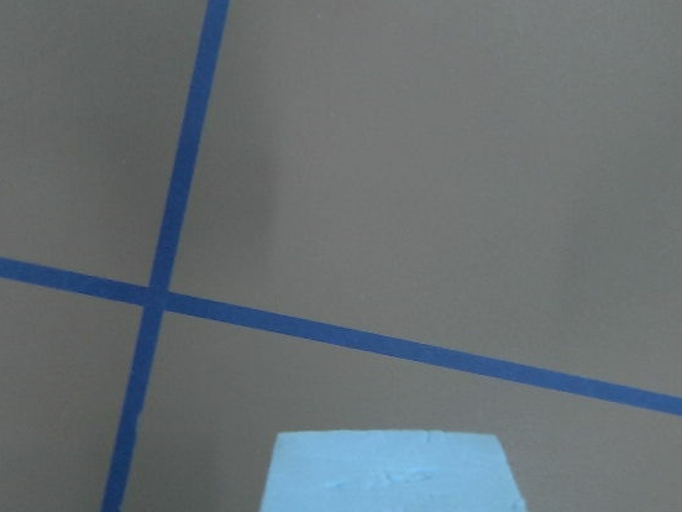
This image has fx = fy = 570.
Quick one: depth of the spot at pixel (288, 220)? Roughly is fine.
29cm
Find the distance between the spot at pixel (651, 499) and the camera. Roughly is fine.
32cm
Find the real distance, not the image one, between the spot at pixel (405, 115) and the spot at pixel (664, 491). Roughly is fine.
26cm
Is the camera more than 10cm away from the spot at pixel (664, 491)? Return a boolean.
true
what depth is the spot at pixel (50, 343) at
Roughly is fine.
28cm
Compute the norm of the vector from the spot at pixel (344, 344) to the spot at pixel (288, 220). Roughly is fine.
7cm
